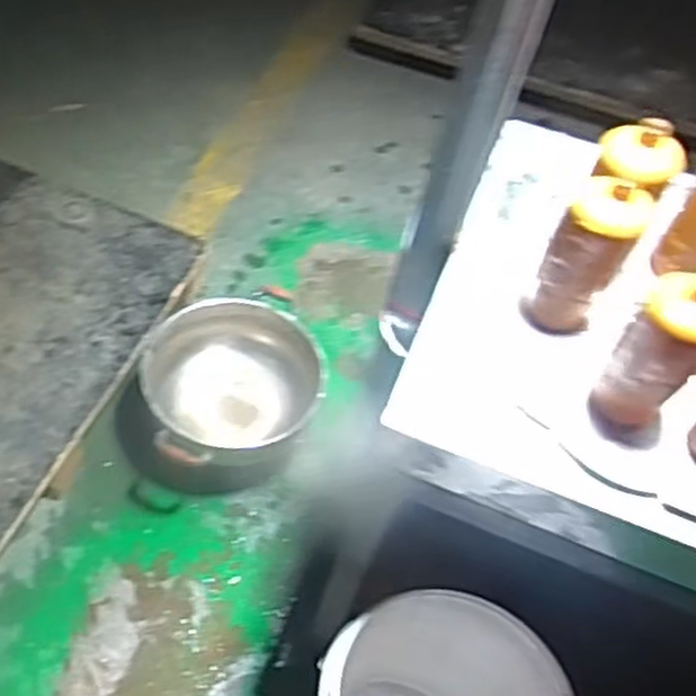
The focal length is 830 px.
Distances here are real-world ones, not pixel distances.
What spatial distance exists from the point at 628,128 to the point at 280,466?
0.926m

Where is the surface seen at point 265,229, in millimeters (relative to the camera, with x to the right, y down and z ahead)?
(-206, -277, 1970)

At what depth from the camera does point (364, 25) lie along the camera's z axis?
7.611 ft

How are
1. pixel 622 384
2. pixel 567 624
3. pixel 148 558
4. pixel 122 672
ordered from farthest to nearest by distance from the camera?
pixel 567 624, pixel 148 558, pixel 122 672, pixel 622 384

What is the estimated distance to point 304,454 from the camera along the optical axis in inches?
62.72

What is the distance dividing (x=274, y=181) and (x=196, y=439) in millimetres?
874

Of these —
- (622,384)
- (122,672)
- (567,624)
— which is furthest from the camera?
(567,624)

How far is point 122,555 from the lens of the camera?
55.92 inches

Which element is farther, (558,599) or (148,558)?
(558,599)

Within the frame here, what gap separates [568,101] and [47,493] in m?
1.494

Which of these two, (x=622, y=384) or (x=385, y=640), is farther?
(x=385, y=640)

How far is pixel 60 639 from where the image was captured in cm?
131.2

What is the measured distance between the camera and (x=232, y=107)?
2226 millimetres

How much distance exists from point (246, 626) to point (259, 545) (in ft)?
0.493

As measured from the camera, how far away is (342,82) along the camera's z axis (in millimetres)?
2271

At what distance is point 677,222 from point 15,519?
106.5cm

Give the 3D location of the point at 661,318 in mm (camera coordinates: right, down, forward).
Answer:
(284, -25, 839)

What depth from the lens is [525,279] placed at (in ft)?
3.407

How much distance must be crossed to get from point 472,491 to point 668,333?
24.3 cm

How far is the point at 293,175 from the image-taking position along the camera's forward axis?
6.875 feet

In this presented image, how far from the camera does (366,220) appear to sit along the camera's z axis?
2.009 meters

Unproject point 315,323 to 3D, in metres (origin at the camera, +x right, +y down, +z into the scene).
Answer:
(-0.082, -0.051, 1.869)
